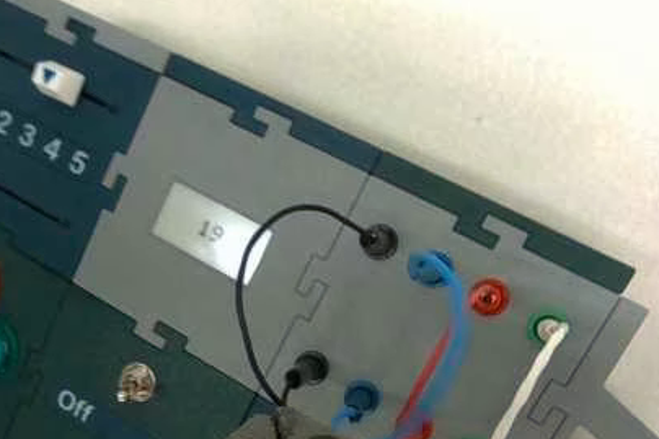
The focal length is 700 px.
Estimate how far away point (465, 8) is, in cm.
33.1
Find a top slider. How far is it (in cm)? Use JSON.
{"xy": [57, 80], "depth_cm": 29.5}
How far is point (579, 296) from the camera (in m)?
0.246
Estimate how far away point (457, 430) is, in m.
0.263
